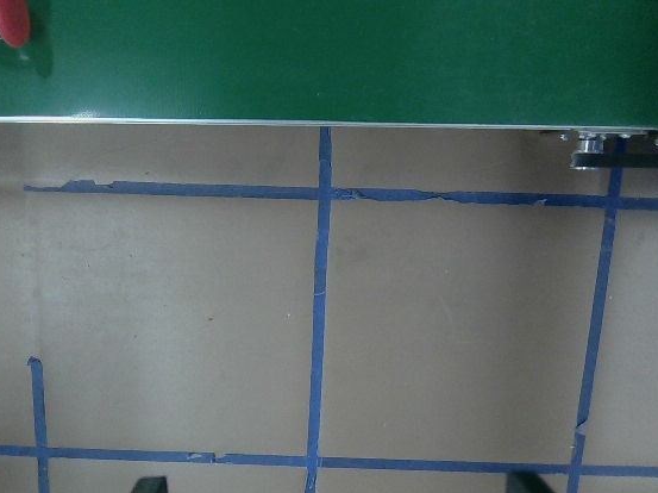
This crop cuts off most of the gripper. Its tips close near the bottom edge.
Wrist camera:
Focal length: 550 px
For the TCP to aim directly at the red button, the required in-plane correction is 19.6 centimeters to the left and 20.7 centimeters up.
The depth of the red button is 35.4 centimeters.
